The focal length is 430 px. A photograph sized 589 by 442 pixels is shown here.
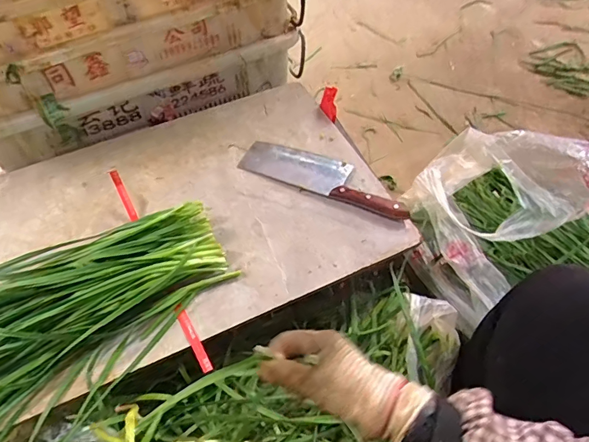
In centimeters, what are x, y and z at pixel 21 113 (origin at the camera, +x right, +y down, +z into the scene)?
(-46.7, -18.4, 73.5)

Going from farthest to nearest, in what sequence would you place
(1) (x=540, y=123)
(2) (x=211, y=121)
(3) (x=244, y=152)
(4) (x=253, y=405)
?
(1) (x=540, y=123) → (2) (x=211, y=121) → (3) (x=244, y=152) → (4) (x=253, y=405)

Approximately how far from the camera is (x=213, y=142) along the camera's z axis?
77.4 cm

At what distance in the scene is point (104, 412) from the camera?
529mm

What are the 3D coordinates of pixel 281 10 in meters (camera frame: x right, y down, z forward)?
(-0.025, -0.416, 0.850)

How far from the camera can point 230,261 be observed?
0.618 m

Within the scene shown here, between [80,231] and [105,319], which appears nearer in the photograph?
[105,319]

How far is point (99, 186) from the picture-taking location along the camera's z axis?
708mm

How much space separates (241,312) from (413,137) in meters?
0.893

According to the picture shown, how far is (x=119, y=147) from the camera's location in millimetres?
779

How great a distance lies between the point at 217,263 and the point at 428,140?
89.6 centimetres

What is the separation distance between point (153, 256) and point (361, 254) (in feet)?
0.944

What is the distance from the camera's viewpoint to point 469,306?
0.675 m

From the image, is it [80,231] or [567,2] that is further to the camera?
[567,2]

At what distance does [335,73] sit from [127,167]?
0.910m

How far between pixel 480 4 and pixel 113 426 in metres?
2.043

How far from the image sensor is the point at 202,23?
785 mm

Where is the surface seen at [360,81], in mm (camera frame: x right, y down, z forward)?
(217, -458, 1414)

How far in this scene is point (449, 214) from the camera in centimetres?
69.7

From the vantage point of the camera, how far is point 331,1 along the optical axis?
1.670 meters

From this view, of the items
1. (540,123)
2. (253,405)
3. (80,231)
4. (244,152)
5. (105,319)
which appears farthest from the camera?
(540,123)

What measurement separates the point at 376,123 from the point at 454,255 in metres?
0.710

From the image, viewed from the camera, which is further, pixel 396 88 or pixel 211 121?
pixel 396 88
